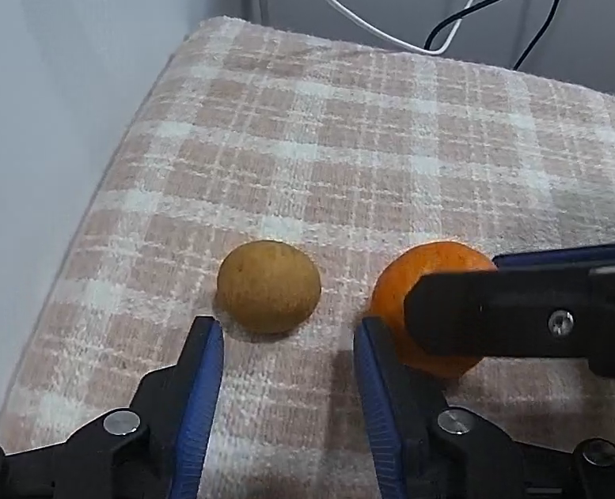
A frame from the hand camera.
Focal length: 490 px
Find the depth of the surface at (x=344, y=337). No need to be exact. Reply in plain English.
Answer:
Close to 143 mm.
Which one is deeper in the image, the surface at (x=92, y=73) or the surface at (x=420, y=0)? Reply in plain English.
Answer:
The surface at (x=420, y=0) is further away.
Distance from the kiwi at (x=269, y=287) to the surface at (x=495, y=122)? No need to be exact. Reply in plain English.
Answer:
Roughly 137 mm in a straight line.
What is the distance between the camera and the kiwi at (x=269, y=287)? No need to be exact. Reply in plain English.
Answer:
It's about 126 mm away.
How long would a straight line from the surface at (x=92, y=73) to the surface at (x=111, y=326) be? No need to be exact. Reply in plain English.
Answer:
Just about 86 mm.
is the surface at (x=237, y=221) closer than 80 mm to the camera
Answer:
No.
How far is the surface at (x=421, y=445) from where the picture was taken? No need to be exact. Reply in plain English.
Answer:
76 mm or so.
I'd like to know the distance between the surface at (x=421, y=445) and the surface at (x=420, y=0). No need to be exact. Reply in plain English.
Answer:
roughly 361 mm
